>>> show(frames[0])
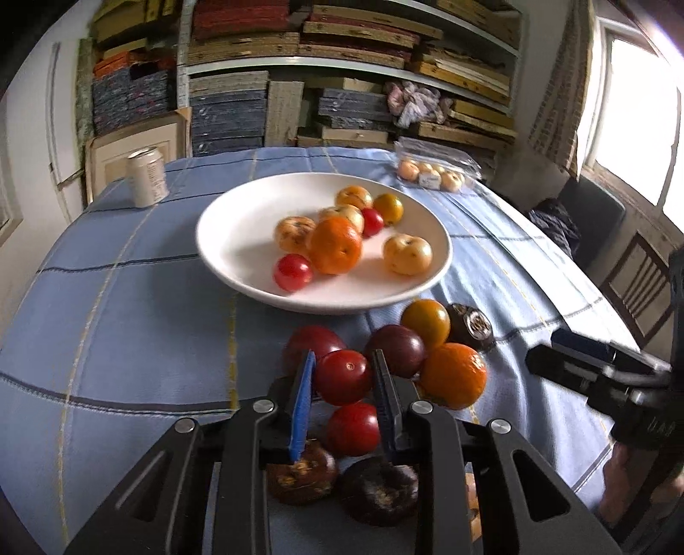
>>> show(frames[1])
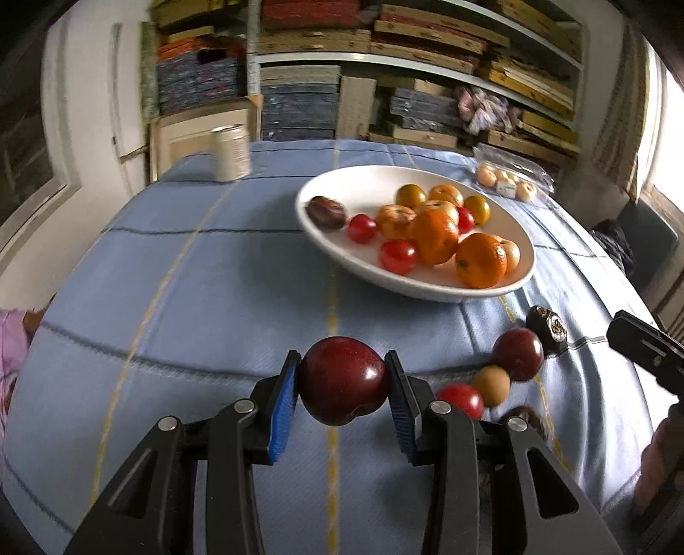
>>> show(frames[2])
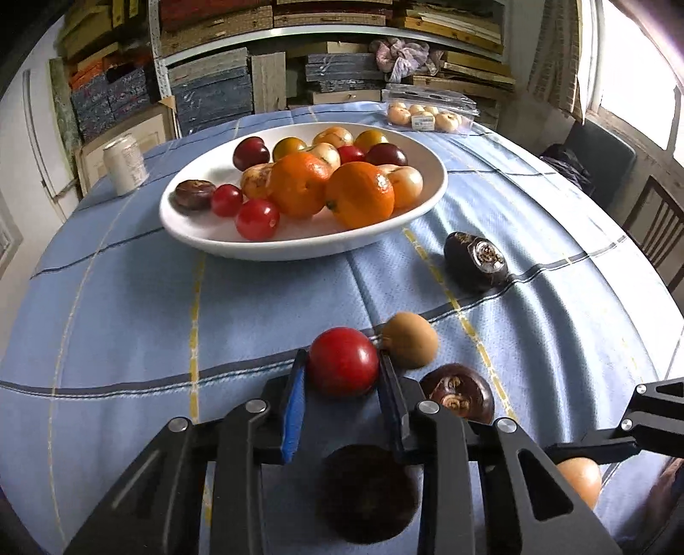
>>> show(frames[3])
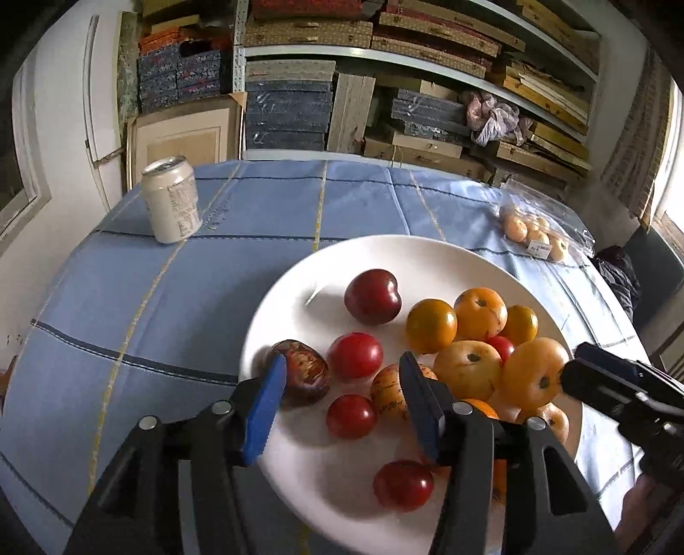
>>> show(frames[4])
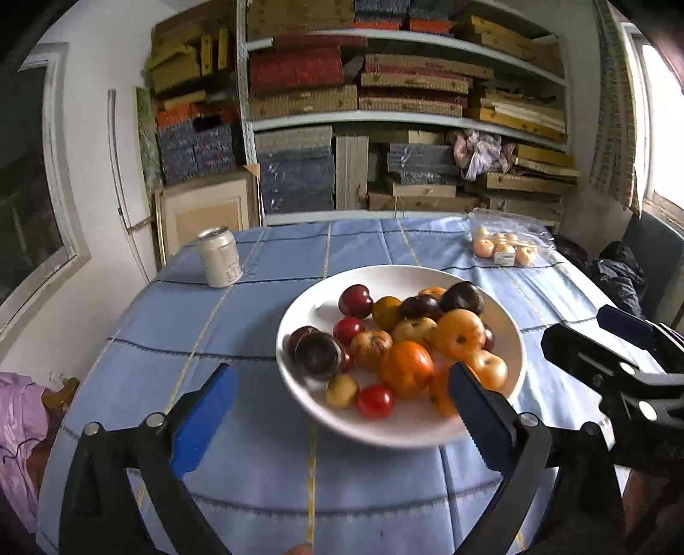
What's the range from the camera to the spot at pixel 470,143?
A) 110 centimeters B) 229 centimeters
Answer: A)
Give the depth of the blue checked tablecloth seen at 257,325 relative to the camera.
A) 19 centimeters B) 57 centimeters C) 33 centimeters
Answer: C)
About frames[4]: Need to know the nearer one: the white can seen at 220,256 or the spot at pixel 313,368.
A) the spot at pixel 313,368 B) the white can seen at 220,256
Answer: A)
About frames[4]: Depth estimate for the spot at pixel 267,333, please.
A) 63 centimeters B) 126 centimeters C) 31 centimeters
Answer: C)
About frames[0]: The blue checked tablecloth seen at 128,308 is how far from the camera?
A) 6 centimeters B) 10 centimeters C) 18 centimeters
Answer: C)
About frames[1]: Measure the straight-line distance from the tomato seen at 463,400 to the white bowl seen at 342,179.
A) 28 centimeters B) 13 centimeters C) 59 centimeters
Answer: A)
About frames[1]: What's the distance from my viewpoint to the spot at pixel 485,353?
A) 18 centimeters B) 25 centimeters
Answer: A)
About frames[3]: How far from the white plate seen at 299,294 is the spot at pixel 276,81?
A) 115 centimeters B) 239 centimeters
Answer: A)
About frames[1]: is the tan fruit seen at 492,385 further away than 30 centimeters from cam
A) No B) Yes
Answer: A)
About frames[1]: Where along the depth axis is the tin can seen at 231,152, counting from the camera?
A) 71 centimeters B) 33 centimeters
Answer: B)
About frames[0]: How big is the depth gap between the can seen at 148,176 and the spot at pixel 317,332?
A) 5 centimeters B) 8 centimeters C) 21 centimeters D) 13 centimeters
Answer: D)
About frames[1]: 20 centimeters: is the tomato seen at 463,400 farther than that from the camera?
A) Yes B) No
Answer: B)
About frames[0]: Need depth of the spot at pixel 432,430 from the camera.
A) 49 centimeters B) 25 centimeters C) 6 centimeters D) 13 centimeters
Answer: C)
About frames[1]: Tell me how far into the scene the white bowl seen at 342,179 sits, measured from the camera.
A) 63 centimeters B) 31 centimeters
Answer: B)
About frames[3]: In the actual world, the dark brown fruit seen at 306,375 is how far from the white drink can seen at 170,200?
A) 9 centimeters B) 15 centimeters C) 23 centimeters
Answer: C)
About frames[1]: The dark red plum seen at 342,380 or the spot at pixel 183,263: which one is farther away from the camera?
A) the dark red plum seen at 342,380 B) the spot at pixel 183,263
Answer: B)
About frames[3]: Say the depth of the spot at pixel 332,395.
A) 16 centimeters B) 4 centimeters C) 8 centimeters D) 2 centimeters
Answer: A)
